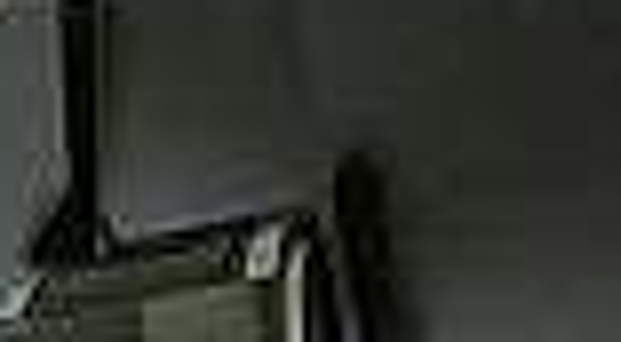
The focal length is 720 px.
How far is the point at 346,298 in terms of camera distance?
375mm

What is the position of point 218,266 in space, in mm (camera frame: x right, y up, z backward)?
(-45, -47, -357)

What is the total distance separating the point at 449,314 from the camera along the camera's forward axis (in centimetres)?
39.4

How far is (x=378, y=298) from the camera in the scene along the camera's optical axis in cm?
40.3

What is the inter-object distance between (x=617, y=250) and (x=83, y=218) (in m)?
0.343

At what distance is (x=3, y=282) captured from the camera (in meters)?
0.506

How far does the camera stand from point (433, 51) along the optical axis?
425 millimetres

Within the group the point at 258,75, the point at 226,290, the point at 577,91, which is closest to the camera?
the point at 226,290

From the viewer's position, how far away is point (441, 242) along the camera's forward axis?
40.2 centimetres

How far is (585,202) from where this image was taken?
0.389 metres

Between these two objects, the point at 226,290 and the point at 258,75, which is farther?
the point at 258,75

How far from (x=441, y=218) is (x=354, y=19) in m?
0.134

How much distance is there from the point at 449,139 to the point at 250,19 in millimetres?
181

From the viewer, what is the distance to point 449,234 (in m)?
0.402

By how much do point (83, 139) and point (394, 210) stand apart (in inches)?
9.56

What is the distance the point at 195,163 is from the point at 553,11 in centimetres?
25.2

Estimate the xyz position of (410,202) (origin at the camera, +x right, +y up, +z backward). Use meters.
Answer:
(0.056, -0.018, -0.411)

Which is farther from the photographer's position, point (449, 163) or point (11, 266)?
point (11, 266)

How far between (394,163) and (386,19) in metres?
0.090

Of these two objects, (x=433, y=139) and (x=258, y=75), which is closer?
(x=433, y=139)

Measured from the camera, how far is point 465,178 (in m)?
0.406

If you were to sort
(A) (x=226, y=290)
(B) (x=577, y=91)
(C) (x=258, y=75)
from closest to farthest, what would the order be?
(A) (x=226, y=290)
(B) (x=577, y=91)
(C) (x=258, y=75)

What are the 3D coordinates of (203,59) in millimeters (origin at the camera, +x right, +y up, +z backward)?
(-78, 81, -518)
